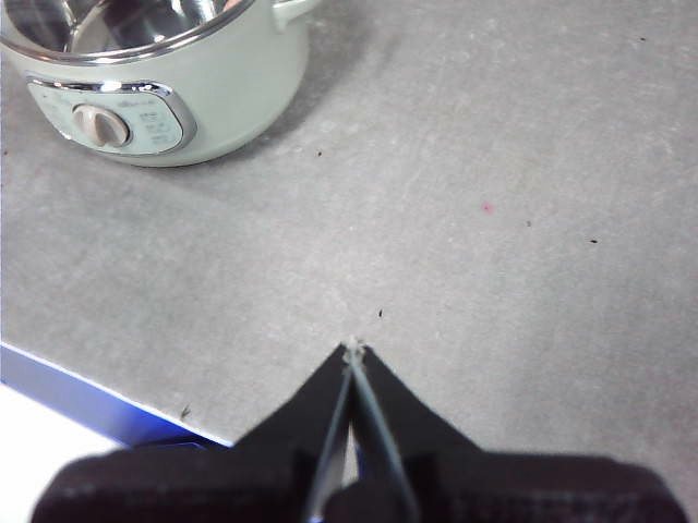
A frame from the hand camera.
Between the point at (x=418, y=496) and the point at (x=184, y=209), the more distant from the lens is the point at (x=184, y=209).
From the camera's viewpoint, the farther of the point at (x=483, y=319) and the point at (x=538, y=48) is the point at (x=538, y=48).
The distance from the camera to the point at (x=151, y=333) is 0.384 m.
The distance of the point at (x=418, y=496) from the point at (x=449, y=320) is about 0.319 m.
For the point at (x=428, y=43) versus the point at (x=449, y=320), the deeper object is the point at (x=428, y=43).
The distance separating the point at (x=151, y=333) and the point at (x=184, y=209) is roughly 0.112 m.
